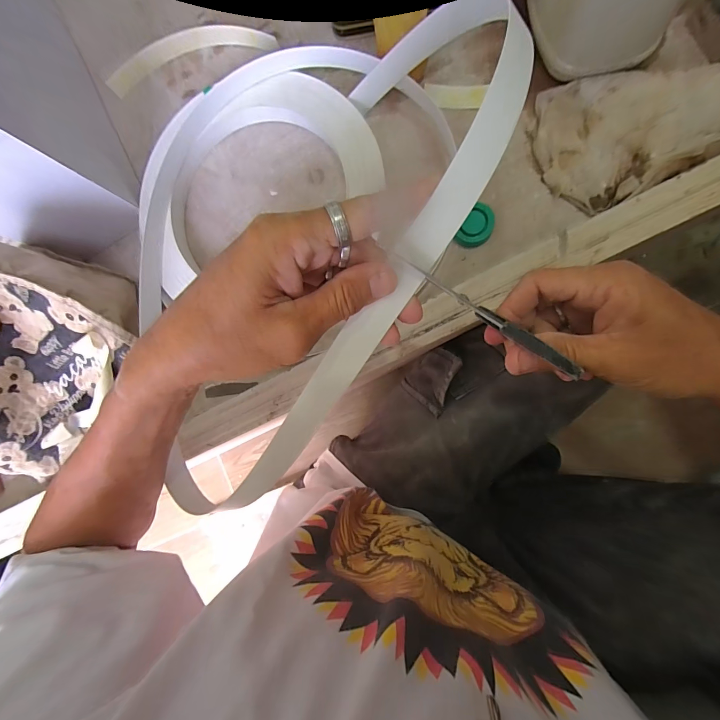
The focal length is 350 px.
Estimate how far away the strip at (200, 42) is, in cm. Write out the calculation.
Edge pixels: (105, 83), (267, 32)
Real size ≈ 18.9 cm
Apparent size = √((267 − 105)² + (83 − 32)²) = 170 px
Depth = focal length × real size / apparent size = 350 × 18.9 / 170 = 38.9 cm
